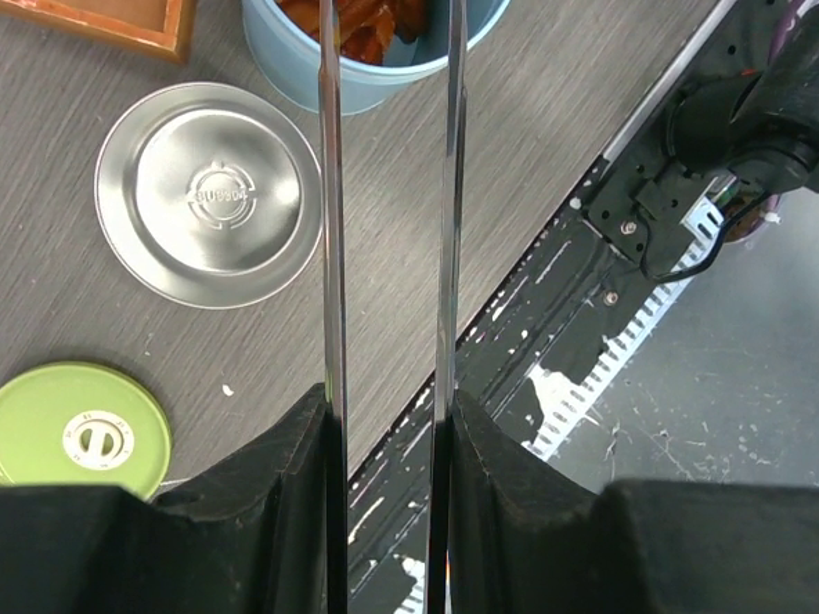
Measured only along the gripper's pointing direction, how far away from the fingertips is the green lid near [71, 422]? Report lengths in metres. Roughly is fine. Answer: 0.09 m more.
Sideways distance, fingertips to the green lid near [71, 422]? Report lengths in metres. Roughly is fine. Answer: 0.21 m to the left, roughly.
